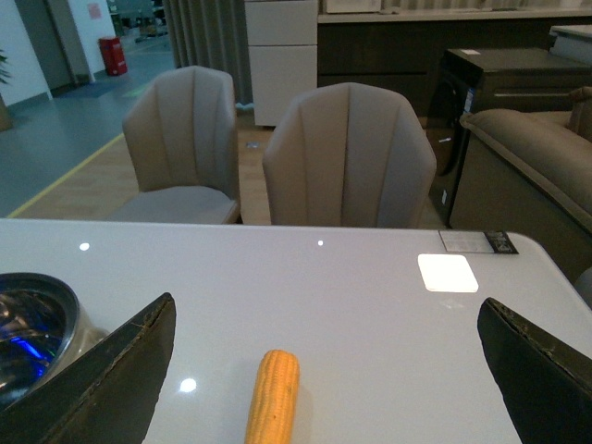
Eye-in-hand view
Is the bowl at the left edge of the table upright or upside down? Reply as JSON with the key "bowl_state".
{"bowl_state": "upright"}
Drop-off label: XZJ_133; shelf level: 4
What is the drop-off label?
The drop-off label is XZJ_133.
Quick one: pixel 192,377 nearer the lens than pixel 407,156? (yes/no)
Yes.
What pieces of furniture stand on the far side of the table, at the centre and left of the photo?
Two upholstered chairs
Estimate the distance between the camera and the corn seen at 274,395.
It's roughly 0.396 meters from the lens.
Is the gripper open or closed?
It is open
